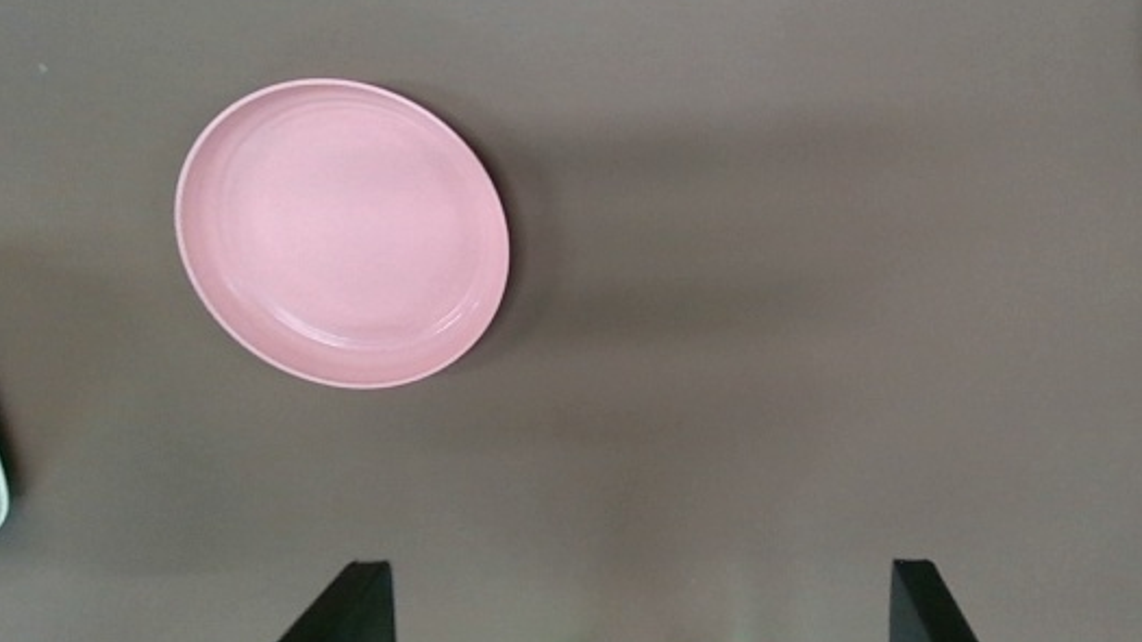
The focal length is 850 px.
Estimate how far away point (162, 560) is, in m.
0.612
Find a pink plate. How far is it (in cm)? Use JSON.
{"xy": [340, 227], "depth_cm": 52.9}
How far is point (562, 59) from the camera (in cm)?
49.9
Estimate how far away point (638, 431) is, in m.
0.590
